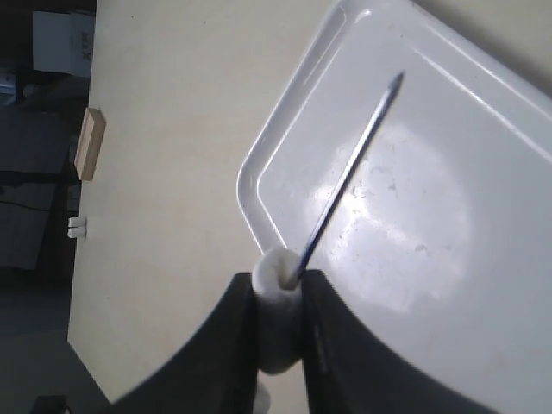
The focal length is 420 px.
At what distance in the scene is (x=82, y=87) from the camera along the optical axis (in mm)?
1677

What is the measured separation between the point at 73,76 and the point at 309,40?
55.57 inches

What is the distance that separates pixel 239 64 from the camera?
37.9 centimetres

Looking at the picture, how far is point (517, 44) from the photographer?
19.1cm

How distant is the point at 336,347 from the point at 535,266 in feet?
0.452

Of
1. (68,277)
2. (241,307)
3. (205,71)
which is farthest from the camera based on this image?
(68,277)

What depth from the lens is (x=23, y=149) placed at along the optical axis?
171.2 cm

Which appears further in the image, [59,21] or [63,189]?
[63,189]

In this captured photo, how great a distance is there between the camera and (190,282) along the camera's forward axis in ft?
1.406

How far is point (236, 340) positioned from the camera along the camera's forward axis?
0.082 meters

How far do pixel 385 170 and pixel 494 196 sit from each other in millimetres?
61

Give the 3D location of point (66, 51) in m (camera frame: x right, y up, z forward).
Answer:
(-0.703, 0.466, 1.452)

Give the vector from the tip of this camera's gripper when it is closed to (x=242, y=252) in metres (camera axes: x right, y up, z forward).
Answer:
(-0.028, -0.019, 0.234)

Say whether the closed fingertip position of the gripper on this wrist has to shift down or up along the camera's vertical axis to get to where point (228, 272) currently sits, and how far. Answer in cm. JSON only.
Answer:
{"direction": "down", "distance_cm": 3.9}

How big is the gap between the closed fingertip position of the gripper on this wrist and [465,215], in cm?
12.2

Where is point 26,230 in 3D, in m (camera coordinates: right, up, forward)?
(-0.985, -0.165, 1.702)

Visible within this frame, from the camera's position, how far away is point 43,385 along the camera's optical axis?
4.697 feet

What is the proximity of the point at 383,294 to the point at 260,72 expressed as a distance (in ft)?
0.675

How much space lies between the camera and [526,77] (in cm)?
18.7

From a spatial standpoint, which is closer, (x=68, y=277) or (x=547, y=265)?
(x=547, y=265)

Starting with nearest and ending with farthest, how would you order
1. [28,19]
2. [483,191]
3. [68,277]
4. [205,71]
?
[483,191], [205,71], [28,19], [68,277]

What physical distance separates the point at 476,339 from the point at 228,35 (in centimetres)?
32.1

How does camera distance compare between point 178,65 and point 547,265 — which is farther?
point 178,65

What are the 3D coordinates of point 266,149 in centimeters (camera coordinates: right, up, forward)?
(-0.6, 3.0, 32.6)

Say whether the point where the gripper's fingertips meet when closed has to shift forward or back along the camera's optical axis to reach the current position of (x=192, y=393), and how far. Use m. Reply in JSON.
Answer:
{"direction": "back", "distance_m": 0.056}

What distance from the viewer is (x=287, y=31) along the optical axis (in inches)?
12.79
